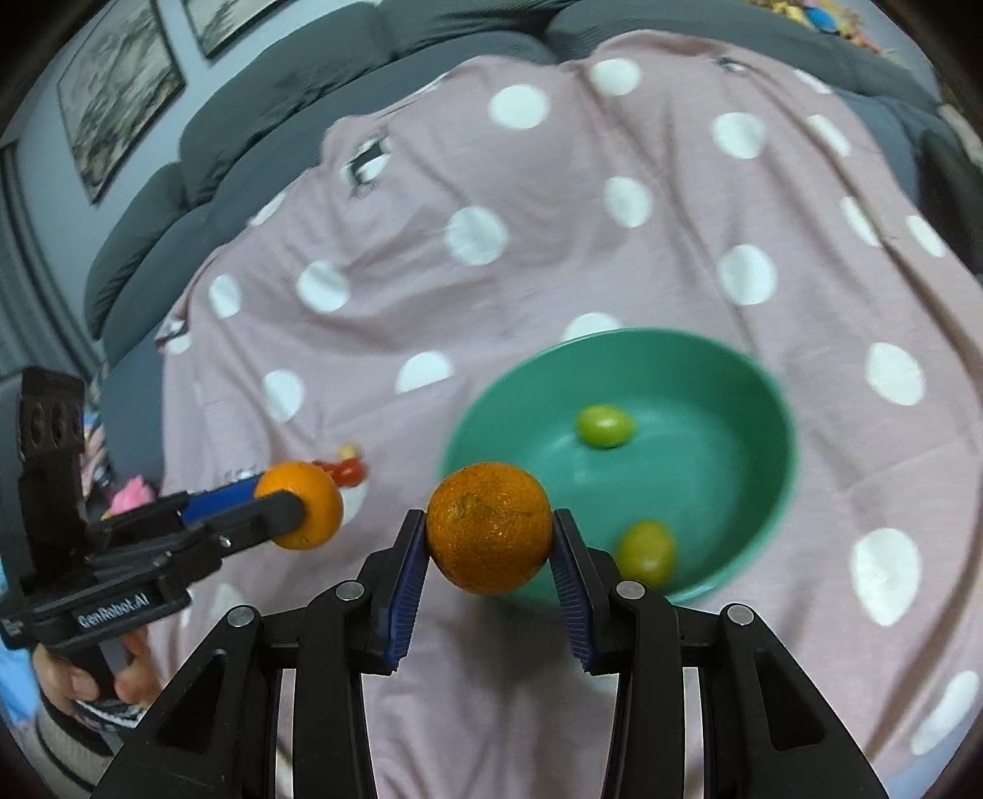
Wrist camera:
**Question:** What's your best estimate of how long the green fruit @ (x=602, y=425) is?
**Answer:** 0.046 m

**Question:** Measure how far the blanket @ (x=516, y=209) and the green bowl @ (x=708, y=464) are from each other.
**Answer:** 0.338 m

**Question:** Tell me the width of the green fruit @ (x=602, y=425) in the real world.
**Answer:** 0.033 m

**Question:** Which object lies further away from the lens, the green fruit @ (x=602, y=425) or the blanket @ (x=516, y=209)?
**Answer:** the blanket

